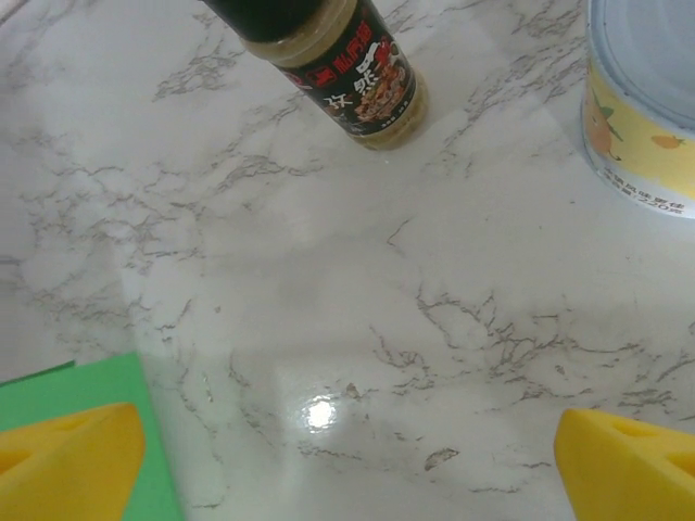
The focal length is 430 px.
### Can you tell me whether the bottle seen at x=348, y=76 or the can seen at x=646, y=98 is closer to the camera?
can

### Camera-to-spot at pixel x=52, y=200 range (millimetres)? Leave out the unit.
306

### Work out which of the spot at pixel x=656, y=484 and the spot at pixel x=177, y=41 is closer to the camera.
spot at pixel x=656, y=484

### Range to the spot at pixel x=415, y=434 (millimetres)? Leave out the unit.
164

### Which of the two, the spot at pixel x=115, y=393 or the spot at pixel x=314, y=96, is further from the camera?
spot at pixel x=115, y=393

